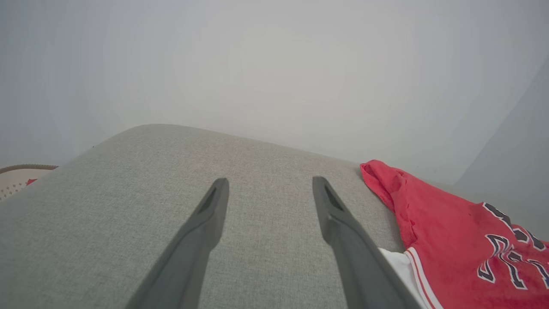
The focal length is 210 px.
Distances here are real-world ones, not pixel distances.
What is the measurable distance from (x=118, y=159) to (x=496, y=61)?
89.4cm

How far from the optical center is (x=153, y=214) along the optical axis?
9.45 inches

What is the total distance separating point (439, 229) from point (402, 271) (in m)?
0.09

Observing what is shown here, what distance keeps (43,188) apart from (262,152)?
32.5cm

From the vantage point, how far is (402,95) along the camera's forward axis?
1.897 ft

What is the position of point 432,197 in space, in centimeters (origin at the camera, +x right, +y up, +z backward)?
(24.3, -5.2, -31.8)

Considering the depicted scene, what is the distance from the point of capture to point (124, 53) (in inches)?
22.15

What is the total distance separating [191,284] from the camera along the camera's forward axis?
0.204 feet

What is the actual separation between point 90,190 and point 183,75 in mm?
428

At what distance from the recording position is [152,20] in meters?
0.52

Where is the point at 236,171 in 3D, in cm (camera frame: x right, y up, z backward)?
(-6.2, -1.2, -33.7)

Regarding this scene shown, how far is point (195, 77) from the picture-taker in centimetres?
58.3

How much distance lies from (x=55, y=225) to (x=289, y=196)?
27.1cm

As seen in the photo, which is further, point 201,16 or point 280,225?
point 201,16

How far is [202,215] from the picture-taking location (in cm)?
8.1

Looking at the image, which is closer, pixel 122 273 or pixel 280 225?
pixel 122 273

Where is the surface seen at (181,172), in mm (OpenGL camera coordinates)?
(-138, -13, -312)

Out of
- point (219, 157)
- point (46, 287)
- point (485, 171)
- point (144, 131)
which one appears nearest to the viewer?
point (46, 287)

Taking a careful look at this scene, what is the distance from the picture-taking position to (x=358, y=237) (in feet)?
0.23

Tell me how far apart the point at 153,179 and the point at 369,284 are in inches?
12.02

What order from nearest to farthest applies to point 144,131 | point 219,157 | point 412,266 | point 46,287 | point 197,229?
point 197,229 < point 46,287 < point 412,266 < point 219,157 < point 144,131

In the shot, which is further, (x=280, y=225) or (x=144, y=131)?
(x=144, y=131)

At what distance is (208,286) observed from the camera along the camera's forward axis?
0.19 m
